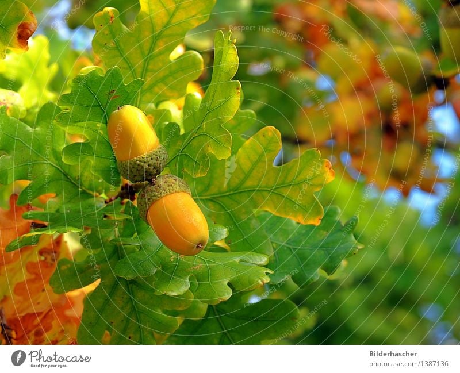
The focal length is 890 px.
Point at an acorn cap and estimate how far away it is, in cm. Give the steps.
Position in the image: (160, 192)
Endpoints: (137, 206), (181, 179)
Apparent size = sqrt((181 - 137)^2 + (206 - 179)^2) = 52 px
True size: about 1.7 cm
Depth = focal length * true size / apparent size = 890 * 1.7 / 52 = 29.1 cm
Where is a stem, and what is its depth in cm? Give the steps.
Position in the image: (127, 192)
Endpoints: (105, 202), (148, 182)
Apparent size = sqrt((148 - 105)^2 + (202 - 182)^2) = 47 px
True size: about 1.7 cm
Depth = focal length * true size / apparent size = 890 * 1.7 / 47 = 32.2 cm
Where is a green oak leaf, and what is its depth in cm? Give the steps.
Position in the image: (187, 268)
Endpoints: (115, 242), (265, 282)
Apparent size = sqrt((265 - 115)^2 + (282 - 242)^2) = 155 px
True size: about 5.4 cm
Depth = focal length * true size / apparent size = 890 * 5.4 / 155 = 31.0 cm
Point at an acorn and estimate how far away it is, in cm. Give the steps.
Position in the image: (173, 215)
Endpoints: (152, 183), (199, 252)
Apparent size = sqrt((199 - 152)^2 + (252 - 183)^2) = 83 px
True size: about 2.7 cm
Depth = focal length * true size / apparent size = 890 * 2.7 / 83 = 29.0 cm
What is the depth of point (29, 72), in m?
0.385
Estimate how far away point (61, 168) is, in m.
0.332
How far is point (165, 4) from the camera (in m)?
0.327
